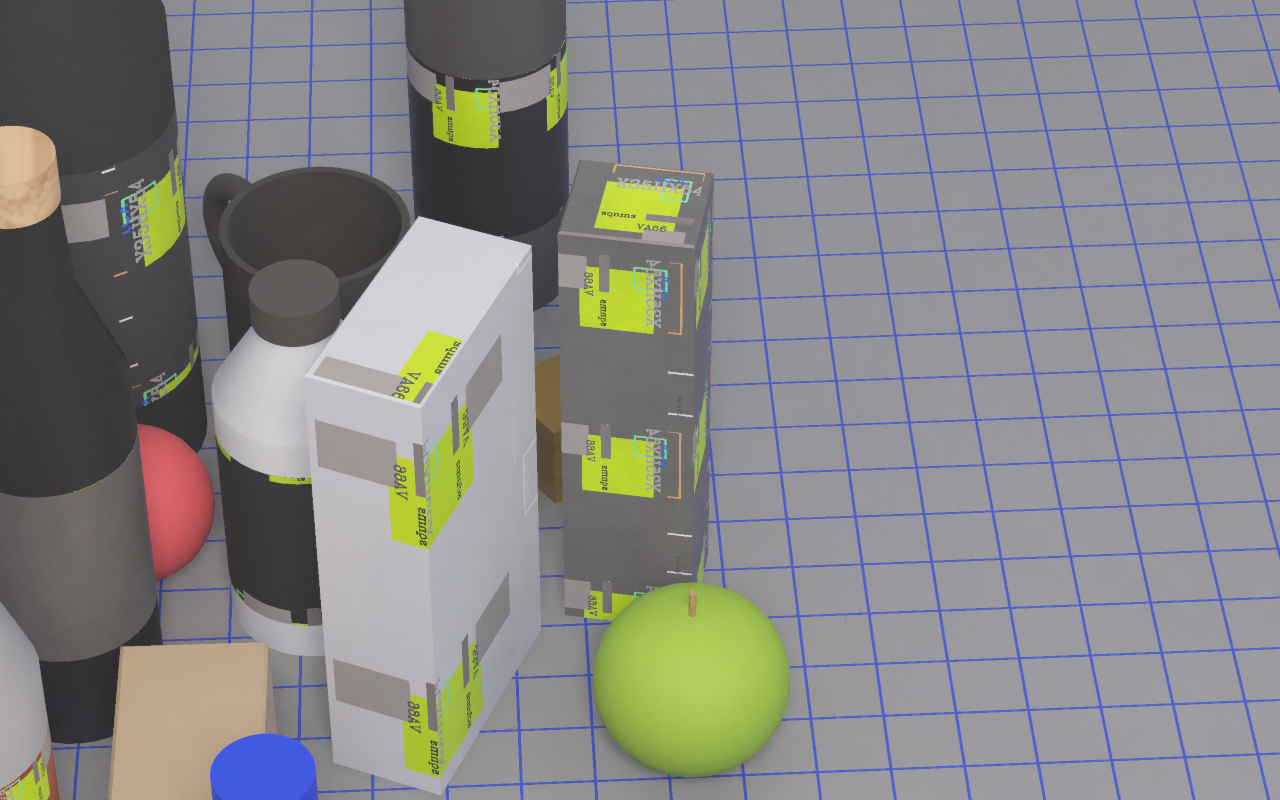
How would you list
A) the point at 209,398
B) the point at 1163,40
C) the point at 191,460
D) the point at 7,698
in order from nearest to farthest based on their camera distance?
the point at 7,698, the point at 191,460, the point at 209,398, the point at 1163,40

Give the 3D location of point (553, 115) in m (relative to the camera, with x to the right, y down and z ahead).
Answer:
(-0.032, -0.106, 1.426)

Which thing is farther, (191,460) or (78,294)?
(191,460)

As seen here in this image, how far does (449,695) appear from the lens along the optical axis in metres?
1.27

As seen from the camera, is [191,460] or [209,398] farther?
[209,398]

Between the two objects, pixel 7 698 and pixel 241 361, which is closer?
pixel 7 698

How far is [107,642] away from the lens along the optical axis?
1280 mm

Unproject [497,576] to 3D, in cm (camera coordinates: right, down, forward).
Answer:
(-4.8, 5.9, 128.4)

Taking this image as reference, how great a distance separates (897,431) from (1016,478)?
50 millimetres

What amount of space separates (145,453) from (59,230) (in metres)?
0.16

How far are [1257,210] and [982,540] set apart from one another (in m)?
0.23

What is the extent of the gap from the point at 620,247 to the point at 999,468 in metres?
0.23

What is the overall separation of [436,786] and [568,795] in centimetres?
4.5

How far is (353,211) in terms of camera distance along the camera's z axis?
142.9 centimetres

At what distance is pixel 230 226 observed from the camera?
1403mm

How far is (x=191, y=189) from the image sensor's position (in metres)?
1.54

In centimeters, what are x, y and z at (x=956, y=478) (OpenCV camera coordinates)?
(11.7, 2.9, 140.6)

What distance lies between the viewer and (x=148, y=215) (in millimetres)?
1328

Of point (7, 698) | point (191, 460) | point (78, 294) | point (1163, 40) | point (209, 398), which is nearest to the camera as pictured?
point (7, 698)

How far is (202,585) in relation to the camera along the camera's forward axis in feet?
4.48

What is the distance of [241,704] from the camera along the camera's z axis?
1.23 m

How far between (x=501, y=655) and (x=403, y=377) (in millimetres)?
162

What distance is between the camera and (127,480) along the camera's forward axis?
124.9 centimetres
